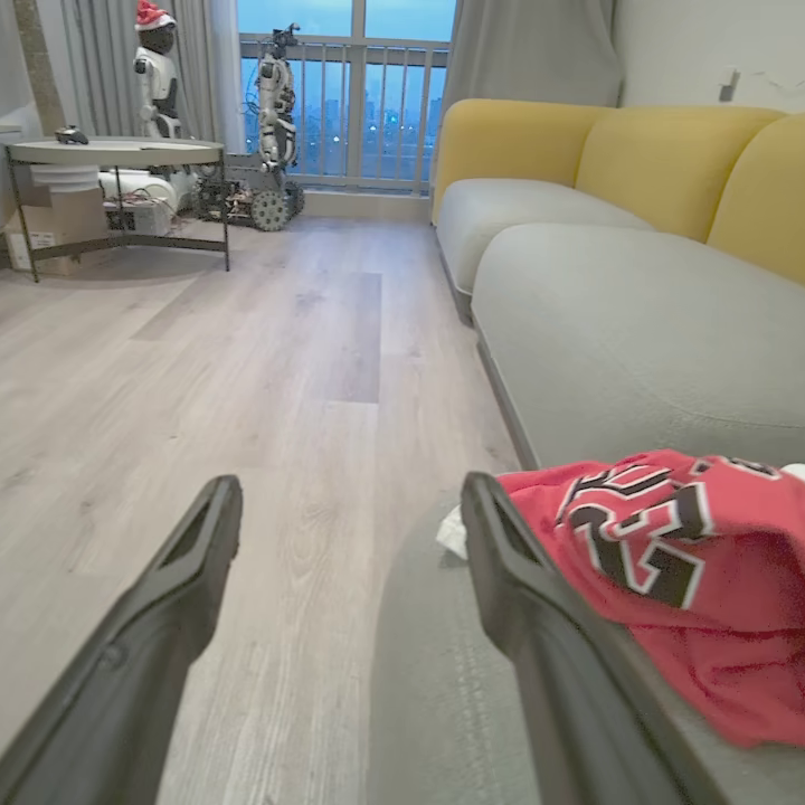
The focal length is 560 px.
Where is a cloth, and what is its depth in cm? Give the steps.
Location: (767, 579)
Edges: (707, 719), (730, 459)
Size in the image = √((730 - 707)² + (719 - 459)²) = 261 px
Actual size ≈ 12.0 cm
Distance = focal length × actual size / size in the image = 560 × 12.0 / 261 = 25.7 cm
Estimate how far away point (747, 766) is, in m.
0.24
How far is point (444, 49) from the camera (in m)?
3.37
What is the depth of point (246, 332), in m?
1.71
